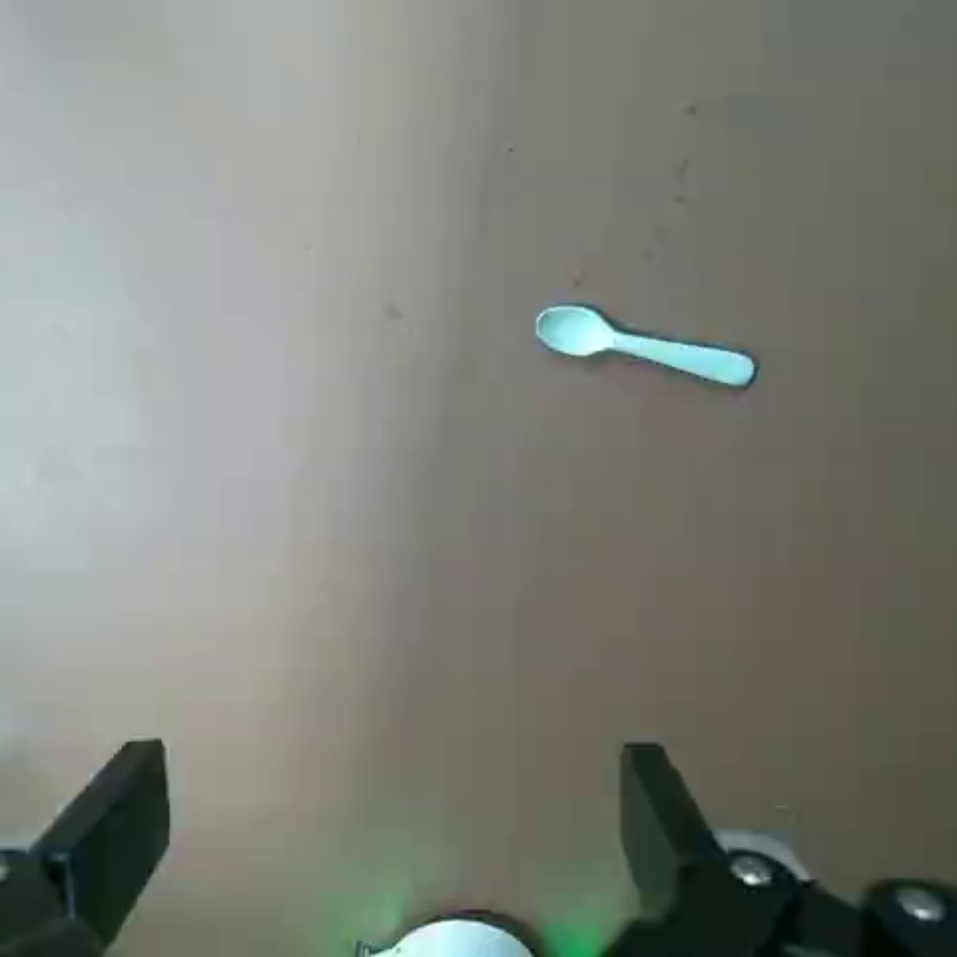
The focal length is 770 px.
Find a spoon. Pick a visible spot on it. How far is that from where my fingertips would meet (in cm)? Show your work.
Where the fingertips would meet: pixel (400, 752), depth ≈ 15.6 cm
Spoon: pixel (575, 329), depth ≈ 54.8 cm
Forward = object depth - fingertip depth = 54.8 - 15.6 = 39.2 cm
Right of the fingertips ≈ 10.2 cm
Down from the fingertips ≈ -16.3 cm
Total distance = √(forward² + right² + down²) = √(39.2² + 10.2² + (-16.3)²) = 43.7 cm
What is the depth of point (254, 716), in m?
0.642
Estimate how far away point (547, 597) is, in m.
0.600
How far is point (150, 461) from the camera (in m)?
0.593
